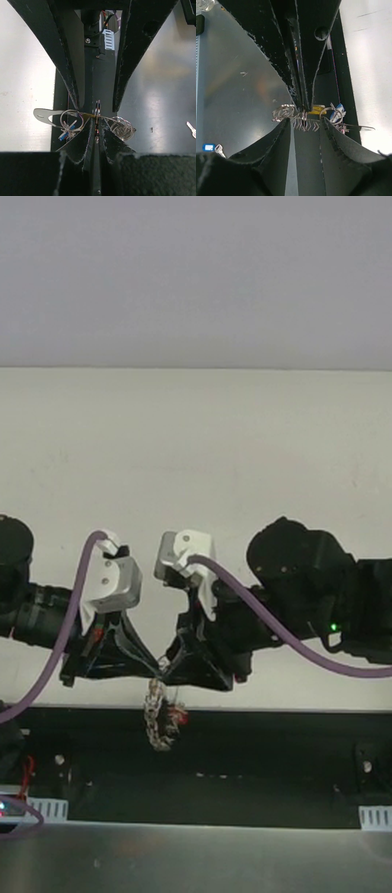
Tell me the sideways offset of the yellow tag at x=318, y=109 relative to the end effector.
1.3cm right
How far forward until the jaws are level with the yellow tag at x=318, y=109?
about 2.5cm
